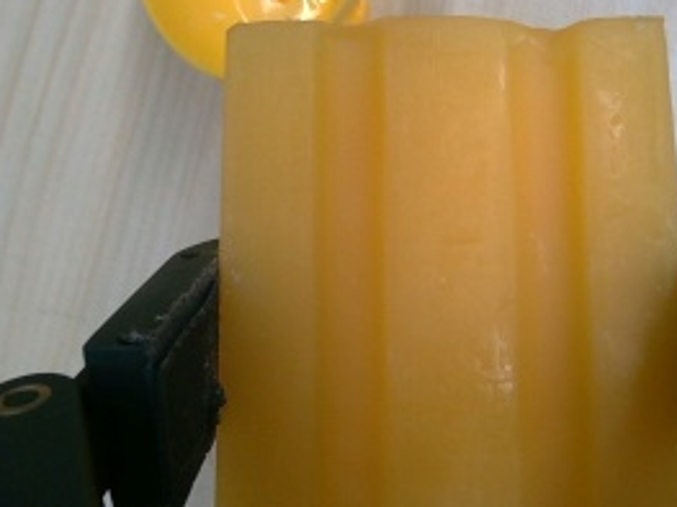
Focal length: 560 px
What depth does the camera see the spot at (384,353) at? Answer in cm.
That's 7.7cm.
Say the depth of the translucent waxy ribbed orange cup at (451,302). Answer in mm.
The depth is 76mm.
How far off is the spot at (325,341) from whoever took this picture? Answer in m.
I'd say 0.079m.
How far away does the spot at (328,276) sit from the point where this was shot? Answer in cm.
It's about 7.9cm away.
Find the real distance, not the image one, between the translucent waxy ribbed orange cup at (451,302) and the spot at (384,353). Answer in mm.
About 12mm, straight-line.
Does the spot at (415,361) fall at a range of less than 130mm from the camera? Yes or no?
yes
